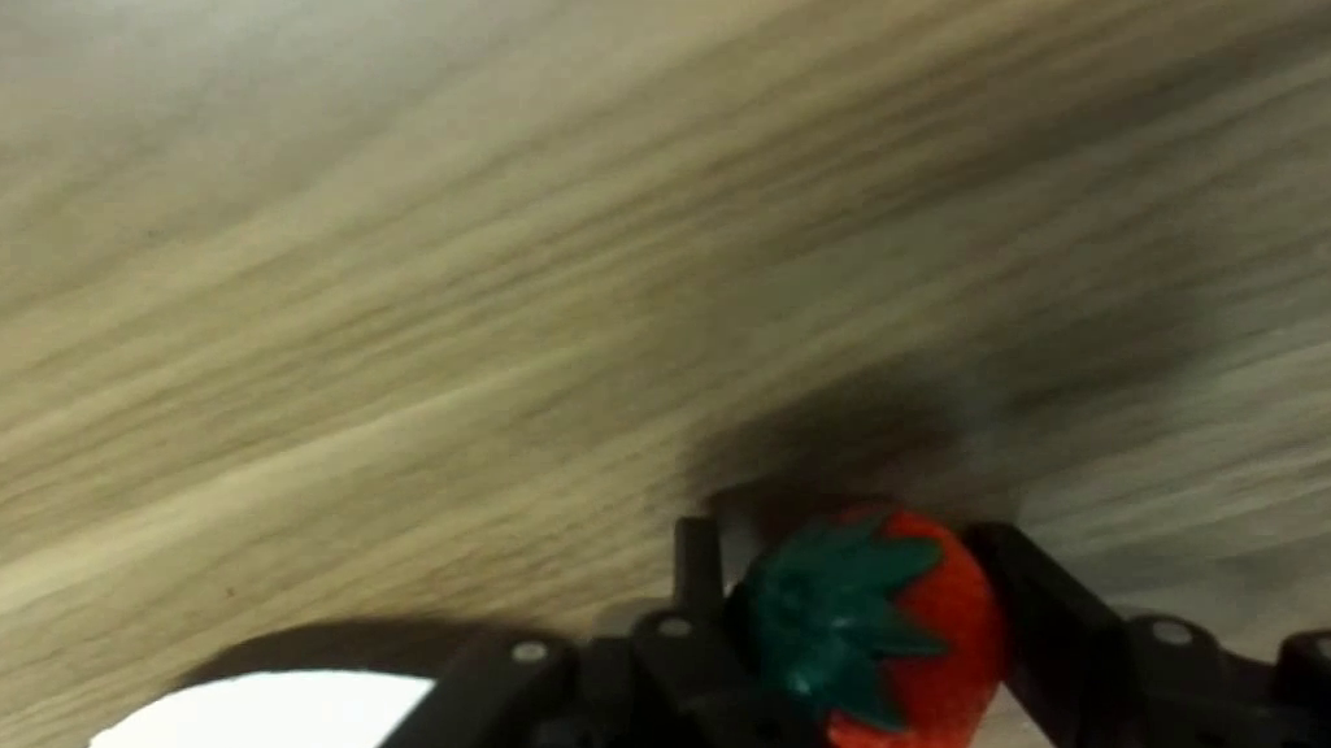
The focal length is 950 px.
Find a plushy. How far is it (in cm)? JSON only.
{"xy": [904, 635], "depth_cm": 13.3}
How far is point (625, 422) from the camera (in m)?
0.17
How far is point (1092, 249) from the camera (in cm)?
13.6
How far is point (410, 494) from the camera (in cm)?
18.1
